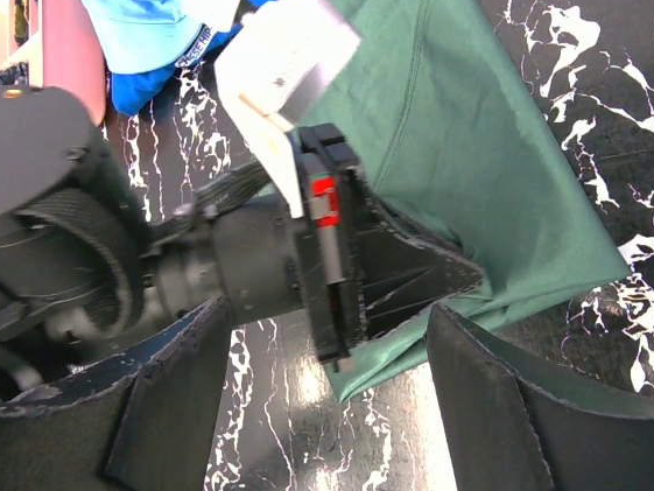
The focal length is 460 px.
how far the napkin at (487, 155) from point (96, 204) roughly 24.5 cm
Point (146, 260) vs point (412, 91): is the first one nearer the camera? yes
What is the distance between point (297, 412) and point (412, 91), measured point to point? roughly 26.4 cm
